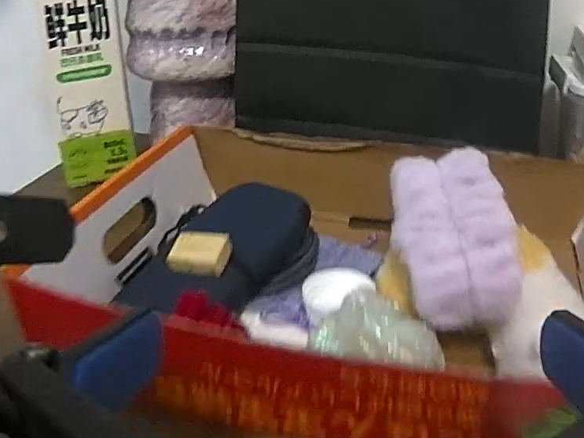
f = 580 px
**Question:** If a pan meant to centre the red cardboard box near 470,419 went the wrong way, which edge of the view would the red cardboard box near 470,419 drift toward, left or right?
**Answer:** Right.

**Question:** Which side of the frame should the arm head for if it wants to avoid the lilac fluffy cloth near 453,235: left or right?
**Answer:** Left.

